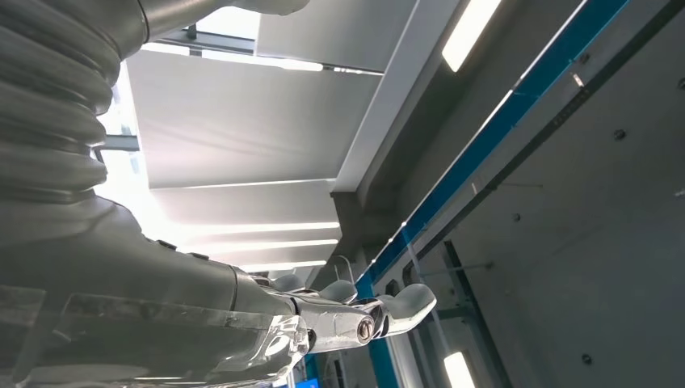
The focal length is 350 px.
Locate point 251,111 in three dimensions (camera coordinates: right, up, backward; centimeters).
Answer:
(-77.6, 75.0, -300.9)

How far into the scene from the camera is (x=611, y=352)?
1790mm

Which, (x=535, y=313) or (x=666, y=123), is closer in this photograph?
(x=666, y=123)

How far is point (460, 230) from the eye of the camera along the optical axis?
281.1cm

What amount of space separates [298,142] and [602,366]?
9.198 ft

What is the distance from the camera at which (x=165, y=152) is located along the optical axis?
3.185 meters

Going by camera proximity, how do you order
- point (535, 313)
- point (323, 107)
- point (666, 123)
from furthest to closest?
point (323, 107), point (535, 313), point (666, 123)

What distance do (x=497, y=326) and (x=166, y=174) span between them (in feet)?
10.532

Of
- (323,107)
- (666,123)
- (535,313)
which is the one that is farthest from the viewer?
(323,107)

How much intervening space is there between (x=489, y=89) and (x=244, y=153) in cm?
224.1

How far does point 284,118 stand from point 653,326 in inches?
111.41

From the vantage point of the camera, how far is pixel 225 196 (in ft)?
12.123

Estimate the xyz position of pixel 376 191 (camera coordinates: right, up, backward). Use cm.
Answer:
(39.1, 8.1, -383.8)

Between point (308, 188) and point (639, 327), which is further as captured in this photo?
point (308, 188)

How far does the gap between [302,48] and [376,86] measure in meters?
0.745

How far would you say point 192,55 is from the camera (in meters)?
2.521

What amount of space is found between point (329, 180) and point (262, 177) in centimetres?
76.3

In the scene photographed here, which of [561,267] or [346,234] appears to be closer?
[561,267]

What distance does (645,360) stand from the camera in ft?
5.422

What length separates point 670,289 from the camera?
5.151 feet

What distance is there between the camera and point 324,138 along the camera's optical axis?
3.446 meters

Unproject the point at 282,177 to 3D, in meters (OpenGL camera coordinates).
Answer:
(-0.641, 0.230, -3.795)

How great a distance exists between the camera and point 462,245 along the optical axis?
9.149 ft
